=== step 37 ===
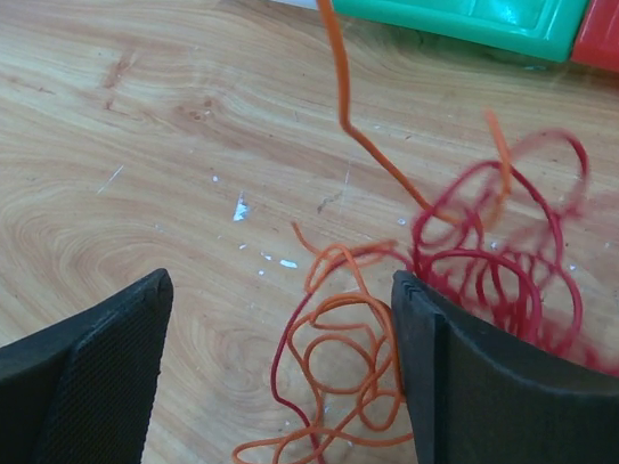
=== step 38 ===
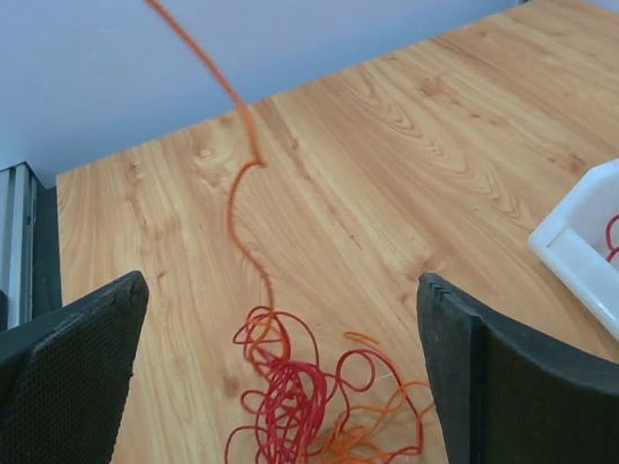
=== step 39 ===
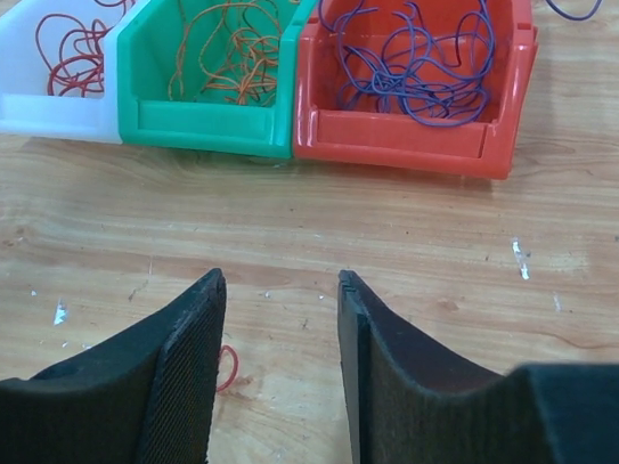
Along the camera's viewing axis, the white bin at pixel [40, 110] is 34 cm out.
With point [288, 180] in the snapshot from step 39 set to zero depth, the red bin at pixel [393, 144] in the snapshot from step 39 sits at -5 cm.
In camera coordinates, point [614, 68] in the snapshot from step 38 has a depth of 53 cm.
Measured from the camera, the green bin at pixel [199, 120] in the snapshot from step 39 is 30 cm away.
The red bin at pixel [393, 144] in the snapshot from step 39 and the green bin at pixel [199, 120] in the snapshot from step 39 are 12 cm apart.
